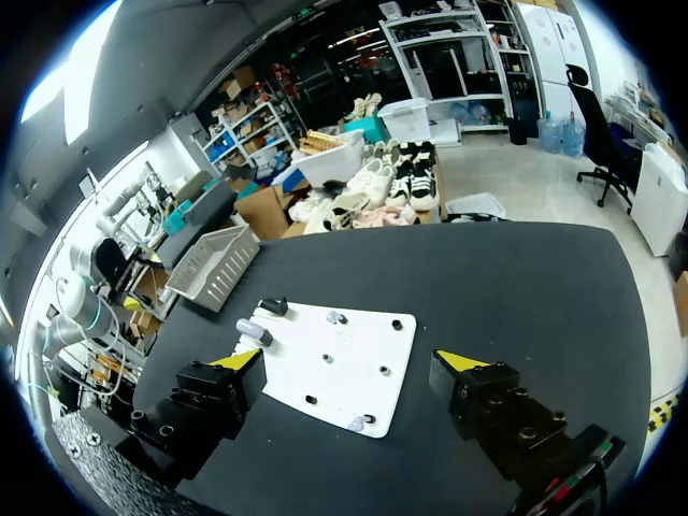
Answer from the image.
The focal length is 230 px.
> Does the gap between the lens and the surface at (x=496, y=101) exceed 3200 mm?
no
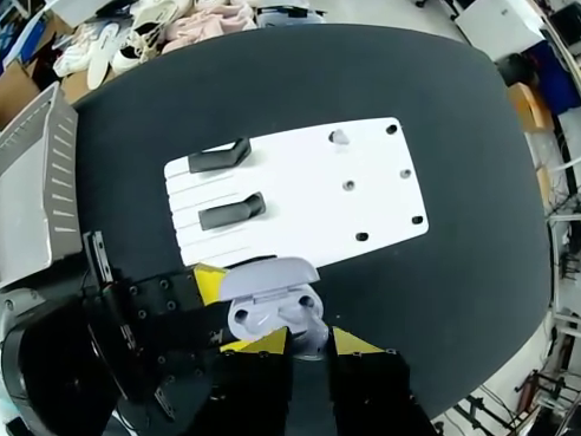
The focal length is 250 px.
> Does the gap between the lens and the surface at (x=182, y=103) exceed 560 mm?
no
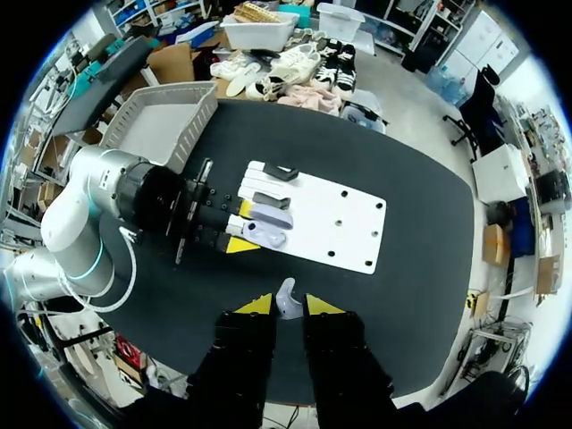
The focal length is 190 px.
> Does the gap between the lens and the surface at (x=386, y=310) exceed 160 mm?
yes
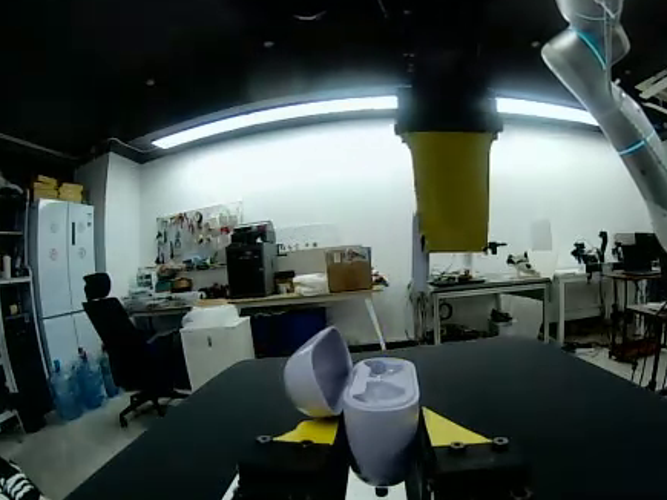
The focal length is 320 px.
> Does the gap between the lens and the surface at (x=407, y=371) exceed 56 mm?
yes
